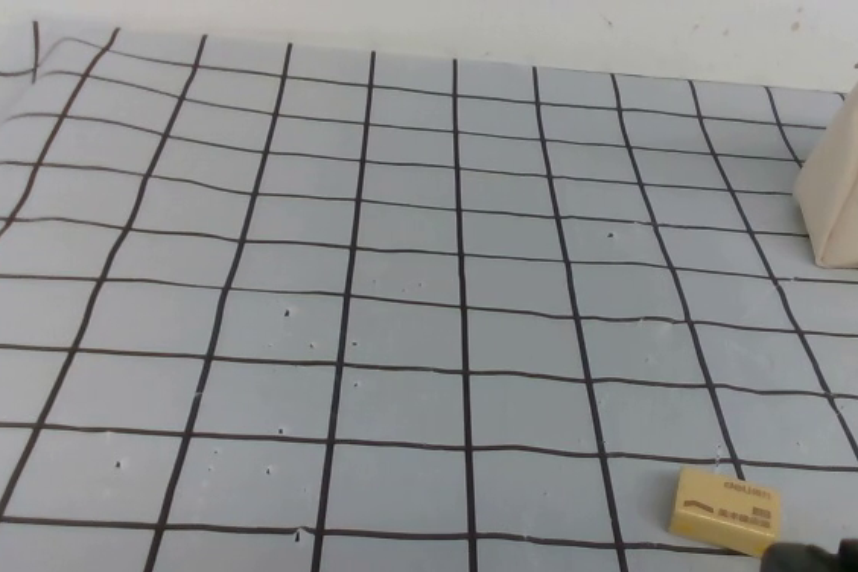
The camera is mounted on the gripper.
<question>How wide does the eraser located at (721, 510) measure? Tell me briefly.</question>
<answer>My estimate is 0.022 m.</answer>
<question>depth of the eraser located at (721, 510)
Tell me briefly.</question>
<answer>It's 0.293 m away.</answer>
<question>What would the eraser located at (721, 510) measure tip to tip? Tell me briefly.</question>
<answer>0.033 m.</answer>
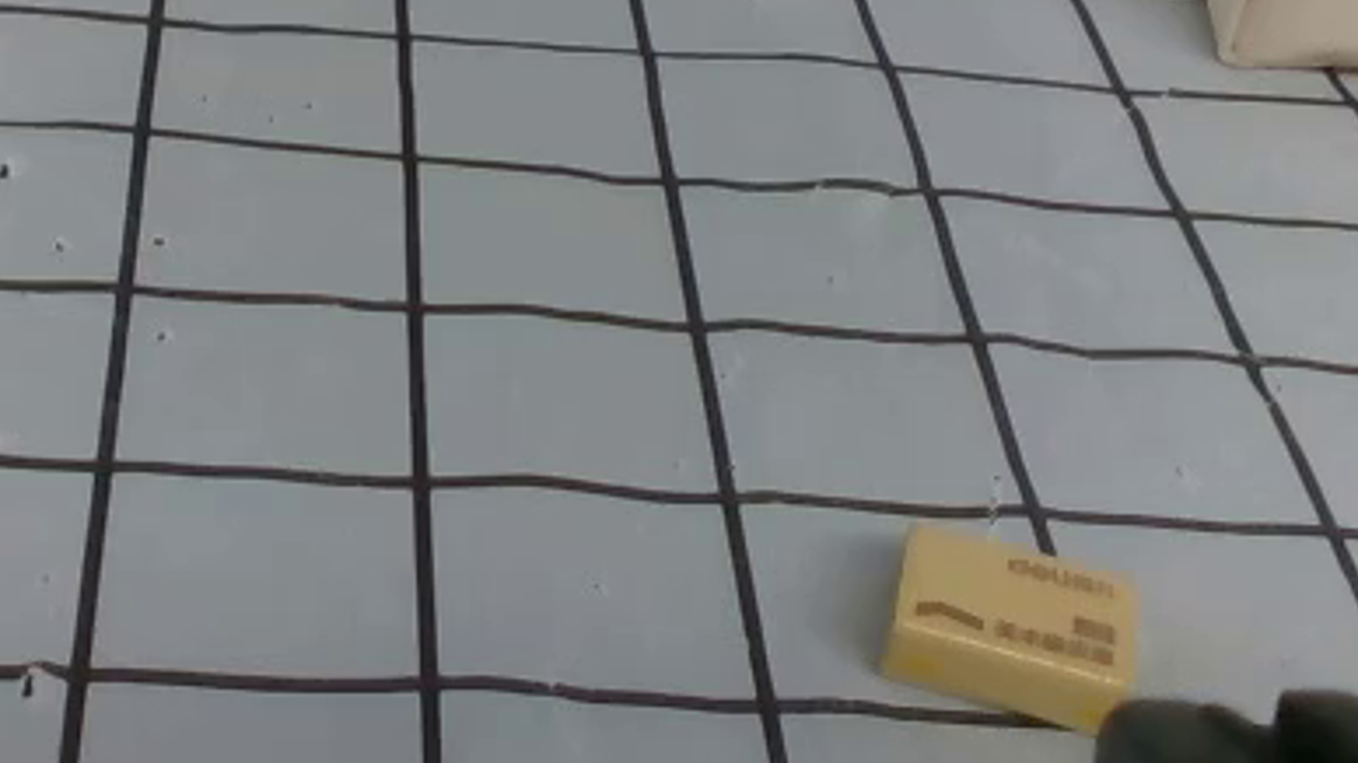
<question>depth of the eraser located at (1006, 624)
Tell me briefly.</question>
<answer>It's 0.294 m away.</answer>
